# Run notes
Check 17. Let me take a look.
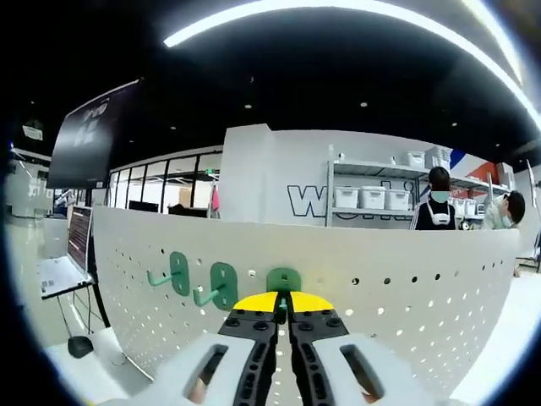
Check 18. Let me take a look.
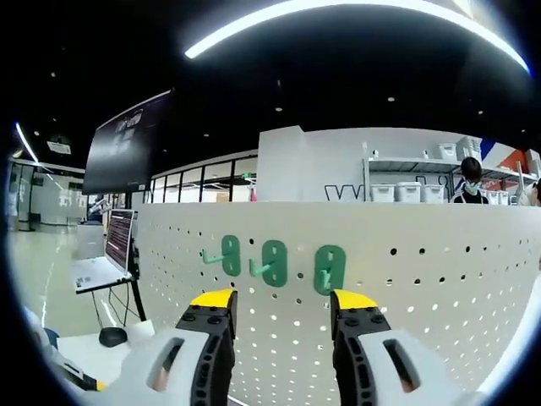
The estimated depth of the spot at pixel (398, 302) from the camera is 0.1 meters.
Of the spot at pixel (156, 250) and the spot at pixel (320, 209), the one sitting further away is the spot at pixel (156, 250).
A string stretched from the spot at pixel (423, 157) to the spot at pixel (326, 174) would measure 1.4 meters.
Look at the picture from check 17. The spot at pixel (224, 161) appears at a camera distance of 2.7 meters.
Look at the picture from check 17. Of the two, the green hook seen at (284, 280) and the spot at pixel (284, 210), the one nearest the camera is the green hook seen at (284, 280).
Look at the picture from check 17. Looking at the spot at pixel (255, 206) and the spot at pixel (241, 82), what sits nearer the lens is the spot at pixel (241, 82).
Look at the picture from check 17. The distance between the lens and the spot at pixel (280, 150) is 2.7 meters.
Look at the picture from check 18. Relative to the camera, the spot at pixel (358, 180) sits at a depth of 2.4 meters.
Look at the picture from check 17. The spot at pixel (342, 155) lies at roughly 2.0 meters from the camera.
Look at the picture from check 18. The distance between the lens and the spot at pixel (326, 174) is 2.6 meters.
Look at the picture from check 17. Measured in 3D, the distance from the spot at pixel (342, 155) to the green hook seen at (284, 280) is 2.2 meters.
